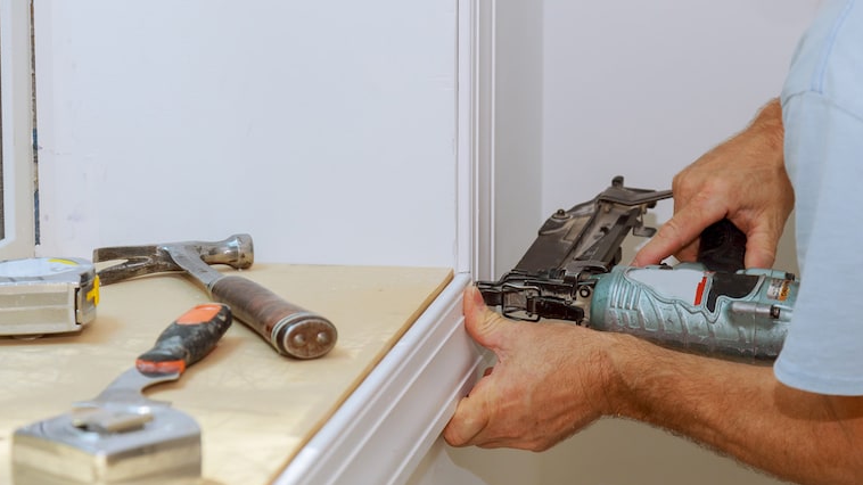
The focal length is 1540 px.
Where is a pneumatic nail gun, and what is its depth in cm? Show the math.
Location: (652, 290)
Edges: (479, 281), (791, 311)
Apparent size = √((791 − 479)² + (311 − 281)²) = 313 px
Real size ≈ 27.5 cm
Distance = focal length × real size / apparent size = 1540 × 27.5 / 313 = 135.3 cm
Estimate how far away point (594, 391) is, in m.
1.341
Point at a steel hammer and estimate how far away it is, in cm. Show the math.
Location: (227, 290)
Edges: (95, 249), (336, 340)
Apparent size = √((336 − 95)² + (340 − 249)²) = 258 px
Real size ≈ 20.1 cm
Distance = focal length × real size / apparent size = 1540 × 20.1 / 258 = 120.0 cm
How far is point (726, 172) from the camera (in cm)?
152.6
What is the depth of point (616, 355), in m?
1.324
